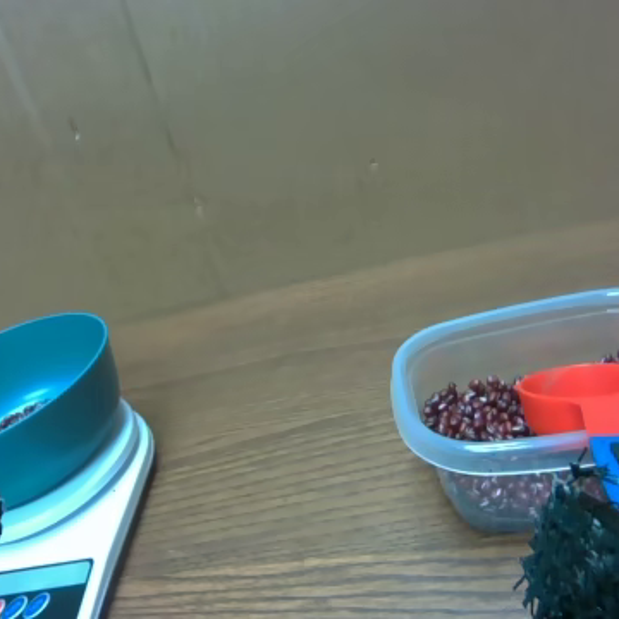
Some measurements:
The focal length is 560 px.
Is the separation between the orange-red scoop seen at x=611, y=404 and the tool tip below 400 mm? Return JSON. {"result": true}
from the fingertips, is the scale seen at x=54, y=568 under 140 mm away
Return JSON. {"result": false}
